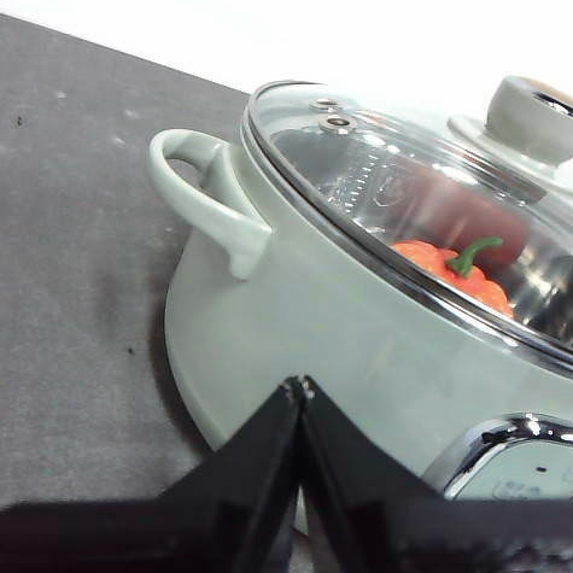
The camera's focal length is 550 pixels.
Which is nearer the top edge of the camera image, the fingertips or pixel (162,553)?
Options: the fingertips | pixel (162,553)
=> the fingertips
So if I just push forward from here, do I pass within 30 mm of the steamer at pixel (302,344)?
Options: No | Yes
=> Yes
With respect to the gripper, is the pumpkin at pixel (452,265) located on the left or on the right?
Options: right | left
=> right
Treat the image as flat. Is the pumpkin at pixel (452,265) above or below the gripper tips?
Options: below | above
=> above
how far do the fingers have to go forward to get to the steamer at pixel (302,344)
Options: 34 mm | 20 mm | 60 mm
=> 60 mm
